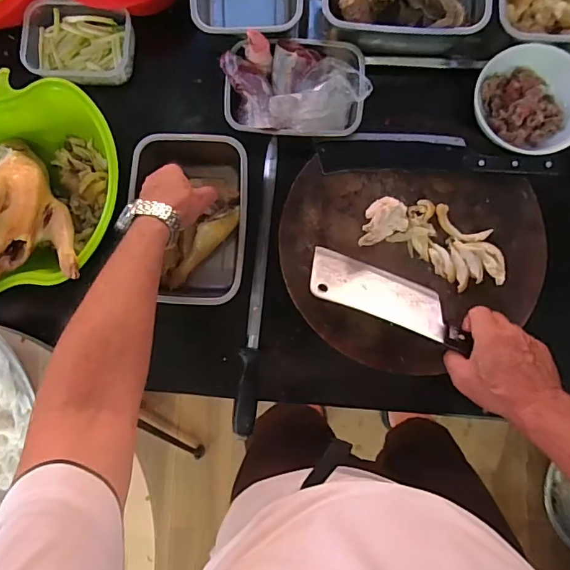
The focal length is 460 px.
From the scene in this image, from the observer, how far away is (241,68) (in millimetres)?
578

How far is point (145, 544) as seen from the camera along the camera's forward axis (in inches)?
23.57

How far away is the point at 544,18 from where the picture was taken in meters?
0.58

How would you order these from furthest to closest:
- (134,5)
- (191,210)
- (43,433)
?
(134,5) → (191,210) → (43,433)

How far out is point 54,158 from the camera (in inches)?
24.63

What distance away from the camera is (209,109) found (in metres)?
0.70

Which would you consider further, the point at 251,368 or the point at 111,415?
the point at 251,368

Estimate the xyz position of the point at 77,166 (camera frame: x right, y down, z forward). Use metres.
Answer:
(-0.290, -0.165, 0.606)

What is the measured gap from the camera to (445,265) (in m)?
0.60

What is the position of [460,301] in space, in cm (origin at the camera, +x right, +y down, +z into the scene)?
(22.3, 1.8, 60.9)

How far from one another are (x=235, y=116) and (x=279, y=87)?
73 millimetres

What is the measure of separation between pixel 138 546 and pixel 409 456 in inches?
19.40

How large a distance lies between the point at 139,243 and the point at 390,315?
1.021ft

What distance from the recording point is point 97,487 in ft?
0.95

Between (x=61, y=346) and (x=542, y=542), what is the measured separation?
1.42m

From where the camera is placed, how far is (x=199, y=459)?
1.31 m

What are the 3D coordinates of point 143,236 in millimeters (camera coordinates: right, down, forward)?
(-145, -50, 456)

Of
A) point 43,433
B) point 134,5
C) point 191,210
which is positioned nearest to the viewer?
point 43,433

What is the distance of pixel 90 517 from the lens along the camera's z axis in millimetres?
270

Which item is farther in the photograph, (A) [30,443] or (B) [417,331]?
(B) [417,331]

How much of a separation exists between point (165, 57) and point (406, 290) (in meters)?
0.49

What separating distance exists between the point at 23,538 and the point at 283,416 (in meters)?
0.58
